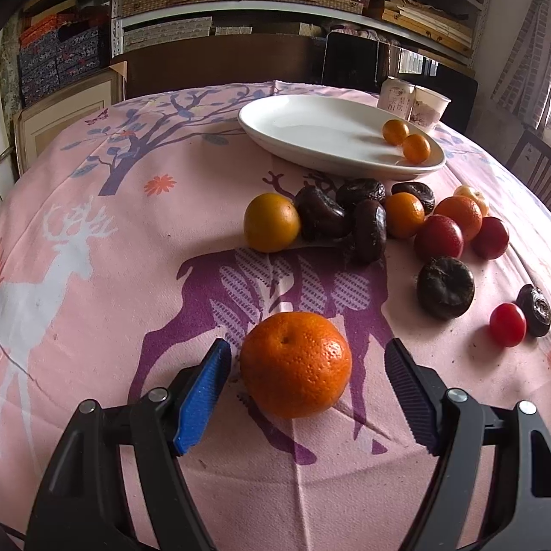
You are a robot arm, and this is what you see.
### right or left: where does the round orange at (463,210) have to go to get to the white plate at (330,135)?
left

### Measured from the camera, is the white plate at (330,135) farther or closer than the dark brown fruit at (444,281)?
farther

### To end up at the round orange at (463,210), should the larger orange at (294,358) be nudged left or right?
right

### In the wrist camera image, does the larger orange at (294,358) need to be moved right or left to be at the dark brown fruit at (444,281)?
right

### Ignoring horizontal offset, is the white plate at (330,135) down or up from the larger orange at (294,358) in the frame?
up

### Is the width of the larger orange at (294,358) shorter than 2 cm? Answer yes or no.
no

